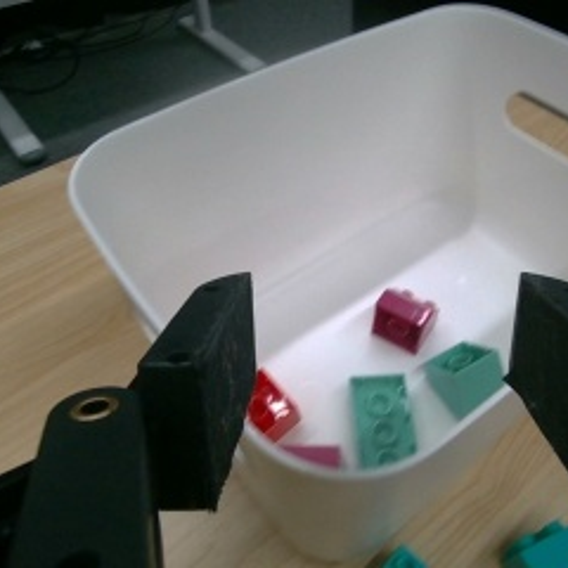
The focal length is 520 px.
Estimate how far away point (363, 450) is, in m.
0.27
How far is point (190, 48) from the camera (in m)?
1.84
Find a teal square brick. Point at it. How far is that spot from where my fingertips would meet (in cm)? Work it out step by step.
Where the fingertips would meet: pixel (378, 318), depth ~ 11.4 cm
Teal square brick: pixel (465, 370), depth ~ 27.7 cm
Forward = object depth - fingertip depth = 27.7 - 11.4 = 16.3 cm
Right of the fingertips ~ 6.1 cm
Down from the fingertips ~ 3.9 cm
Total distance = sqrt(forward**2 + right**2 + down**2) = sqrt(16.3**2 + 6.1**2 + 3.9**2) = 17.8 cm
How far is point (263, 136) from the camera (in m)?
0.27
